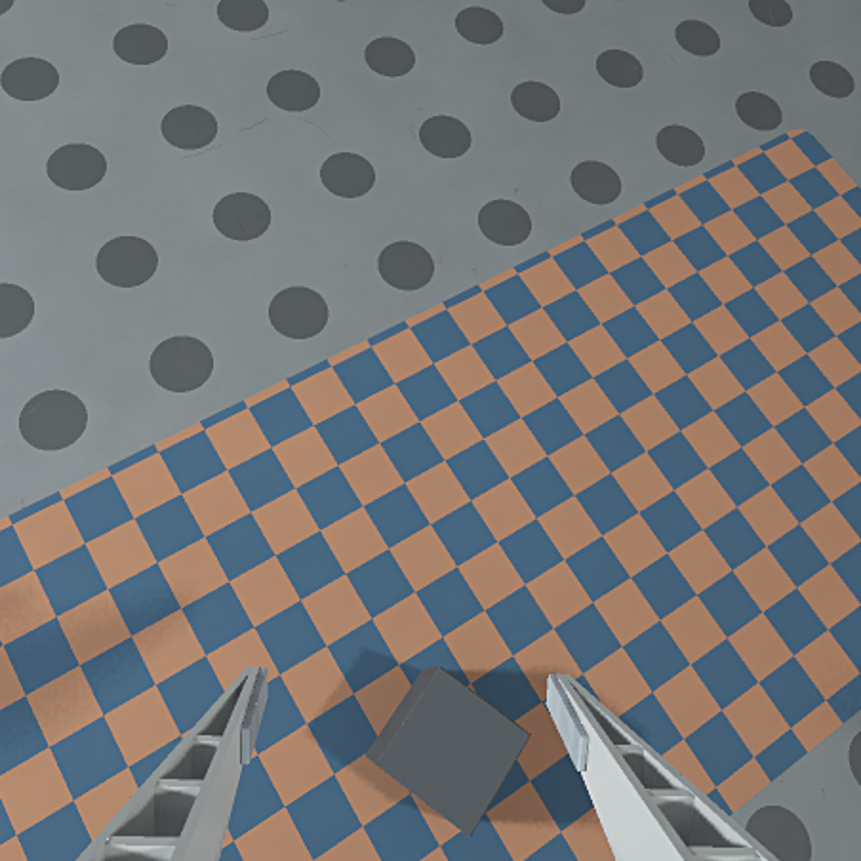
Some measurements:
(1) How far is the cube beyond where the jaws currently end, along the gripper axis (millimeters)? Just the number.
Solution: 90
(2) Tell the distance of the fingers tips to the surface at (x=429, y=456). Measure in millimeters. Just the number.
Solution: 183
(3) Alignment to the cube, two components please: lateral and vertical. Measure in millimeters. Just the number. Positive means right and down.
Solution: 19, 70
